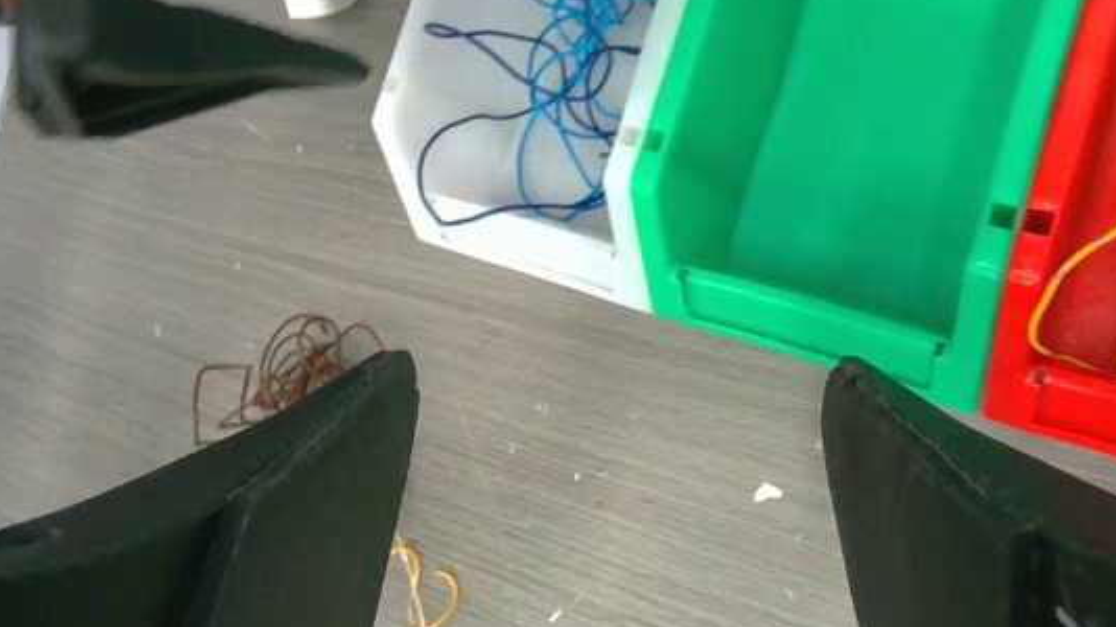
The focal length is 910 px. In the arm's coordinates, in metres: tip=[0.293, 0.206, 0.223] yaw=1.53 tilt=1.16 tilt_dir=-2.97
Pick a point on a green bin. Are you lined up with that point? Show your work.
Green bin: at (841, 147)
Going straight down, the gripper lands at: (871, 432)
Offset right in the image: about -0.003 m
Offset up in the image: about 0.109 m
Image right, in the arm's axes = (cos(yaw), sin(yaw)) = (cos(1.53), sin(1.53)) = (0.041, 0.999)
Image up, in the arm's axes = (-sin(yaw), cos(yaw)) = (-0.999, 0.041)
Move = offset right * image right + offset up * image up = -0.003 * (0.041, 0.999) + 0.109 * (-0.999, 0.041) = (-0.109, 0.001) m
Target = tip + move = (0.293, 0.206) + (-0.109, 0.001) = (0.184, 0.207) m
Length of the move = sqrt((-0.109)^2 + 0.001^2) = 0.109 m
Lined up (within 0.02 m)? 0.109 >= 0.02, so no
